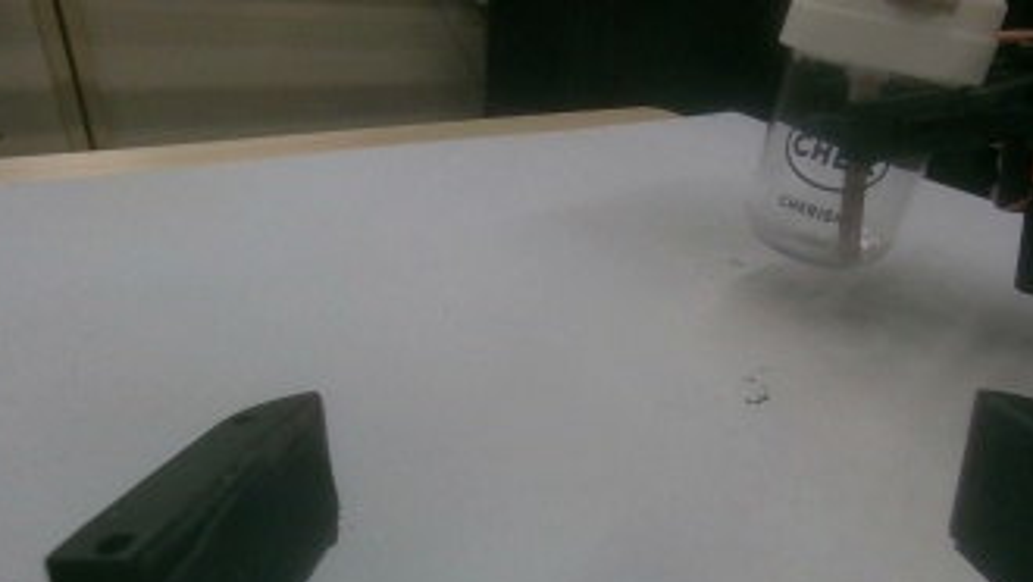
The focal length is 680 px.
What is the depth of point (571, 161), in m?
0.474
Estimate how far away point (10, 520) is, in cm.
16.7
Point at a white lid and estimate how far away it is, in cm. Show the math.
Position in the image: (925, 39)
Edges: (784, 42), (993, 42)
Size in the image = 993 - 784 = 209 px
Actual size: about 7.5 cm
Distance = focal length * actual size / size in the image = 680 * 7.5 / 209 = 24.4 cm
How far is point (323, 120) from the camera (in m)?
1.661
